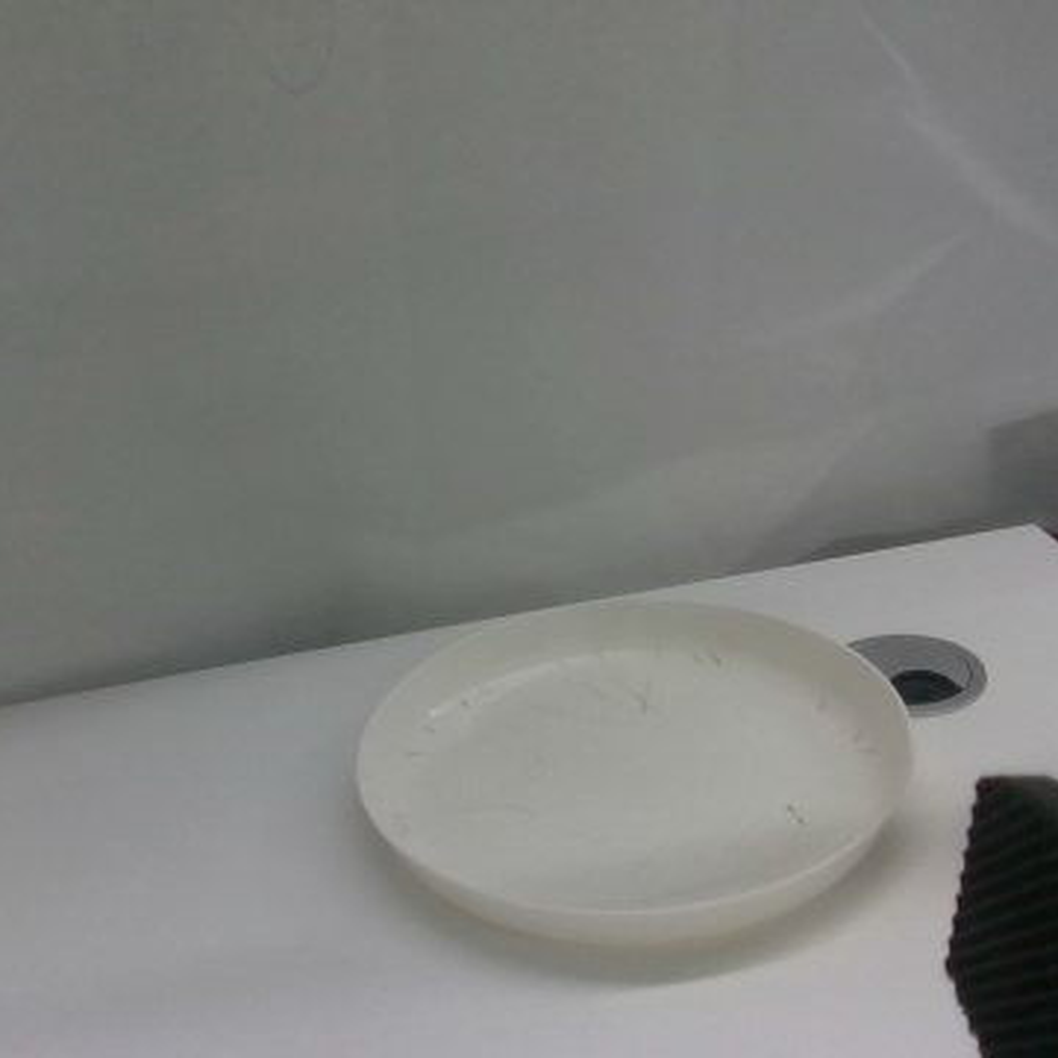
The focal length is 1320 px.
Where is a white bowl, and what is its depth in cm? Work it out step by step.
Pixel: (636, 759)
Endpoints: (360, 772), (909, 772)
Apparent span = 909 - 360 = 549 px
Actual span: about 17.5 cm
Depth = focal length * actual span / apparent span = 1320 * 17.5 / 549 = 42.1 cm
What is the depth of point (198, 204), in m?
0.52
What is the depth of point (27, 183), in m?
0.51
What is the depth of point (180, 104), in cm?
50.5
